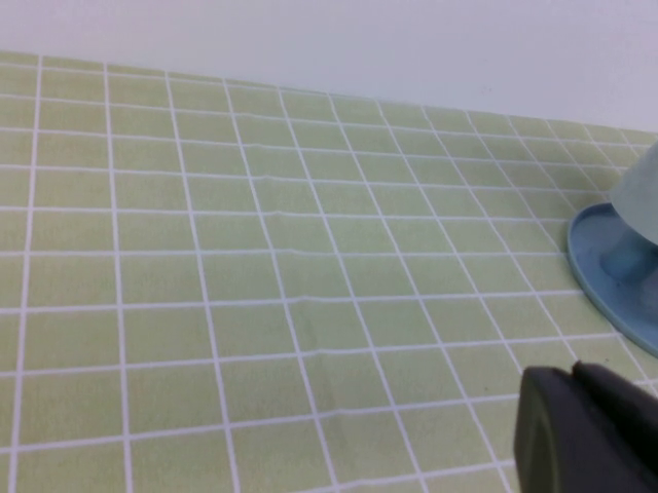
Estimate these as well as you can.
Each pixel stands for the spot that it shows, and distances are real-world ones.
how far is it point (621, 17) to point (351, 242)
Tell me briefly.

~40.0 cm

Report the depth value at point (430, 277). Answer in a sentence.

I'd say 45.7 cm.

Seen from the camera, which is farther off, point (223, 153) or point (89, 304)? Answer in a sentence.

My answer is point (223, 153).

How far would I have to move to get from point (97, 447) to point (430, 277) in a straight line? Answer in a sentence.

I get 25.2 cm.

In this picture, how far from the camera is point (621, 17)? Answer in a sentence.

I'd estimate 63.7 cm.

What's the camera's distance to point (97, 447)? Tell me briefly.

Depth: 30.3 cm.

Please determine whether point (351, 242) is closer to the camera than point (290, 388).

no

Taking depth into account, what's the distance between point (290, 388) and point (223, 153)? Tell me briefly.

roughly 22.6 cm

